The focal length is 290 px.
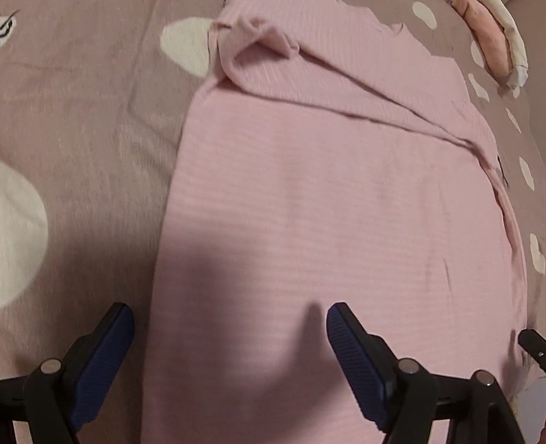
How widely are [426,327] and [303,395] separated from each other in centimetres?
9.9

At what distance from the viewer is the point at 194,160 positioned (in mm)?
137

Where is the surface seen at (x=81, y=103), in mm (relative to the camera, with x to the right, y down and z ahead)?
(-102, -67, 125)

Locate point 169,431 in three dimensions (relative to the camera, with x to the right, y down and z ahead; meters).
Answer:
(-0.041, 0.088, 0.094)

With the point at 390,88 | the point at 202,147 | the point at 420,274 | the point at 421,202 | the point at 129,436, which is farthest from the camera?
the point at 390,88

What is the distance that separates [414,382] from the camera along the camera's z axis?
0.065 meters

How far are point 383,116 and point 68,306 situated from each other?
246 millimetres

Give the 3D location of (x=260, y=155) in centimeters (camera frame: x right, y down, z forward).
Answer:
(-0.6, -3.6, 15.6)

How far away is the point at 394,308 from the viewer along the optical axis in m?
0.159

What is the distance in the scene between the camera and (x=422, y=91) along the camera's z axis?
273 millimetres

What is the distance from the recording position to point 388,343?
14.9 centimetres

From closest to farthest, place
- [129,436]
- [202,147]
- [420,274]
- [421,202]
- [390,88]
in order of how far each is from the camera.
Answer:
1. [129,436]
2. [202,147]
3. [420,274]
4. [421,202]
5. [390,88]

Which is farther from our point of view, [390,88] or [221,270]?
[390,88]

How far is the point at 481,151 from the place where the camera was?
10.76 inches

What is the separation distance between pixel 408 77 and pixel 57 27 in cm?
33.9

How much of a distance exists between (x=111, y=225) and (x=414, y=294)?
0.177 meters

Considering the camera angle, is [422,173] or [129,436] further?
[422,173]

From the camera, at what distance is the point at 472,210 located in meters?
0.240

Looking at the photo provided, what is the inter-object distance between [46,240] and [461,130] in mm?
385

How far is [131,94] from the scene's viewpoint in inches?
5.49

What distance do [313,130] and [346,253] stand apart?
8.0 centimetres

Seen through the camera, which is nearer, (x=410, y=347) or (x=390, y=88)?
(x=410, y=347)

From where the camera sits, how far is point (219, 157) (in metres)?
0.145
